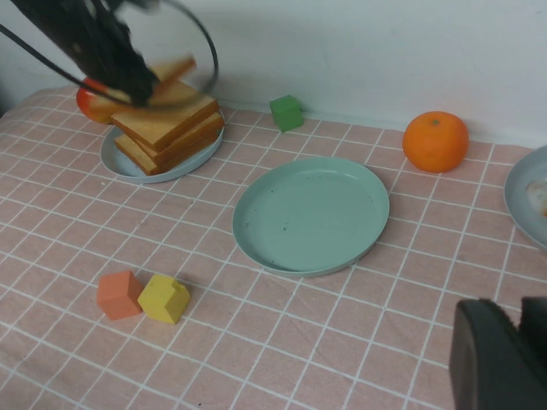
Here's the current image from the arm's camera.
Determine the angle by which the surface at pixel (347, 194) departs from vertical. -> About 89 deg.
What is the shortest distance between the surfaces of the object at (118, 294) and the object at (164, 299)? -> About 13 millimeters.
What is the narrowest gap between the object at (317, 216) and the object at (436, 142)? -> About 44 millimeters.
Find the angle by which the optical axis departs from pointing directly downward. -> About 47 deg.
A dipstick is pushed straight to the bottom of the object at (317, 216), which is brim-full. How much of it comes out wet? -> About 13 millimeters.
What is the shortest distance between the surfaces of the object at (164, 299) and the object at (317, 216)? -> About 81 millimeters.
